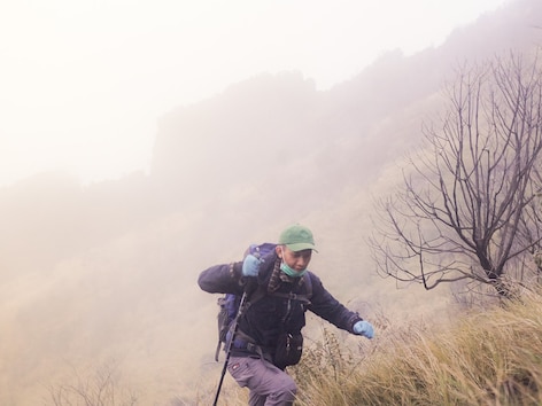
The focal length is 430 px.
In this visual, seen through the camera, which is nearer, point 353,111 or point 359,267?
point 359,267

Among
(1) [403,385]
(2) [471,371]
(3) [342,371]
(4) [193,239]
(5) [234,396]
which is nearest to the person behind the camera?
(2) [471,371]

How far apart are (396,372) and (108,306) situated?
34.4 m

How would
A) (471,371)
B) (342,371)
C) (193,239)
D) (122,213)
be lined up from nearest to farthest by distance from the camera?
(471,371) < (342,371) < (193,239) < (122,213)

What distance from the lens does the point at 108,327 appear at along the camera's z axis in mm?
31525

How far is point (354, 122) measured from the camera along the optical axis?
154ft

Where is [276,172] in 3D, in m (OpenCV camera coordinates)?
(0.56, -3.19, 45.10)

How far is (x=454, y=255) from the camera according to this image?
17.0m

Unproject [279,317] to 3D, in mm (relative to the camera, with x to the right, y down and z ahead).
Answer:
(77, 999, 3779)

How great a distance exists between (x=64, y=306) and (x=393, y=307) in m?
27.4

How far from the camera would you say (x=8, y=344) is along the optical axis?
30.9 metres

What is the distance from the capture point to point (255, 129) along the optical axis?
5454 cm

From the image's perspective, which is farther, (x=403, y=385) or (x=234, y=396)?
(x=234, y=396)

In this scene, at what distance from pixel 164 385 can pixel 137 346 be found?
7.18 m

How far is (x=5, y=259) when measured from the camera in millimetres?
42869

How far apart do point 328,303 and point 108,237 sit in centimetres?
4443

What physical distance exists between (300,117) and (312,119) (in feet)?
8.95

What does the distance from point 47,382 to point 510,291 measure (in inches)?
1116

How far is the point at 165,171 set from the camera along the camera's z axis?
52.4 metres

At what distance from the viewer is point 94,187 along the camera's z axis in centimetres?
5093

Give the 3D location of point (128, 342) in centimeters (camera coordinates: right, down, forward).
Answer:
(-956, 934, 2929)

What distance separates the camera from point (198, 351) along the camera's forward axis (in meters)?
25.2

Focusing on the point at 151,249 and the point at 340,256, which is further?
the point at 151,249
